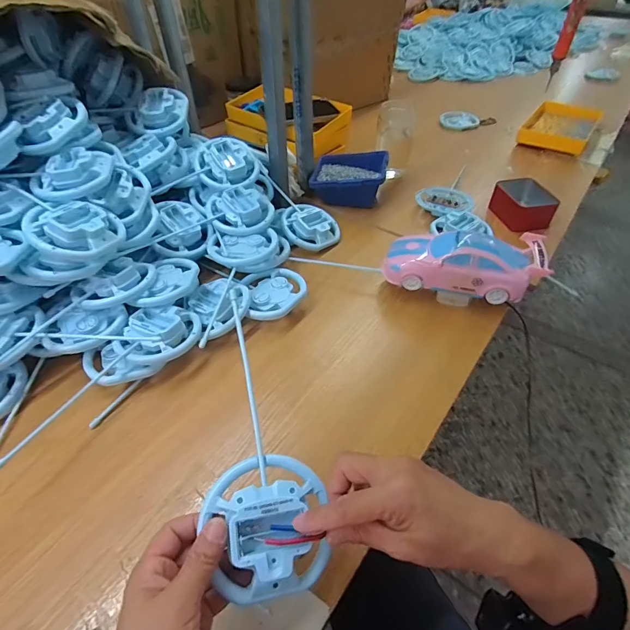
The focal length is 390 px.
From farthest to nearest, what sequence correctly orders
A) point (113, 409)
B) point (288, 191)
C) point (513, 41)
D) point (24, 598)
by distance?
point (513, 41)
point (288, 191)
point (113, 409)
point (24, 598)

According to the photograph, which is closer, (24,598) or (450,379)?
(24,598)

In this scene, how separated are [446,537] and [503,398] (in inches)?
46.31

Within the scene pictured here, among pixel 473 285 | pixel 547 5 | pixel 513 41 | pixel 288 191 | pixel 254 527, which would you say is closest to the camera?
pixel 254 527

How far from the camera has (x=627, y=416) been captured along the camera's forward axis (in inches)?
47.81

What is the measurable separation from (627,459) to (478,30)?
1.477 metres

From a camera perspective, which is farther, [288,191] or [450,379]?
[288,191]

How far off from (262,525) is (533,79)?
54.20 inches

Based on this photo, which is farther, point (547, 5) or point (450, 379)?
point (547, 5)

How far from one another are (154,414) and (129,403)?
0.037 meters

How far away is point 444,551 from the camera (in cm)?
25.7

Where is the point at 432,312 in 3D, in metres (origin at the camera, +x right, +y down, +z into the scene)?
(0.170, -0.004, 0.560)

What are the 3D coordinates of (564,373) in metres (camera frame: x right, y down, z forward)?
(0.851, 0.198, 1.321)

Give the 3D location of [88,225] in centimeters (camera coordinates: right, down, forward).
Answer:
(-26.9, -10.6, 46.0)

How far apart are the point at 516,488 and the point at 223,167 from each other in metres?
1.141

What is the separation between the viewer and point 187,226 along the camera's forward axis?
23.07 inches

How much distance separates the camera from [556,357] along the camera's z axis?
1349 millimetres

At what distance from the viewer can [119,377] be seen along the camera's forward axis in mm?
464

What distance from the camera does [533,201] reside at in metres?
0.702

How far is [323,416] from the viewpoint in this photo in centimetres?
45.1

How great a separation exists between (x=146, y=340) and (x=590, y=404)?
4.467 ft

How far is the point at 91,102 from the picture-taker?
0.648 meters

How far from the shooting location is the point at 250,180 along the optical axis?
0.637 metres
